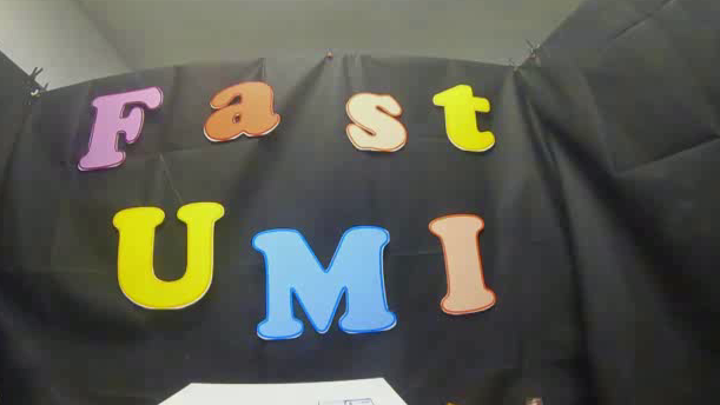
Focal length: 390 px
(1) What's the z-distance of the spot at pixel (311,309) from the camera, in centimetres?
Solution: 90.5
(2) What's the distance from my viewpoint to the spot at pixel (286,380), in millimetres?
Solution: 828
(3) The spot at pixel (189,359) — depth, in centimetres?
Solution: 80.3
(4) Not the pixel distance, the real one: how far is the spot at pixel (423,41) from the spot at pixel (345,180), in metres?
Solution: 1.447
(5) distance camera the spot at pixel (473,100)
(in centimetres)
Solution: 119.1
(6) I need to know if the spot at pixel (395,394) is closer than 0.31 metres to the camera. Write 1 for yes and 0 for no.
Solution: 0
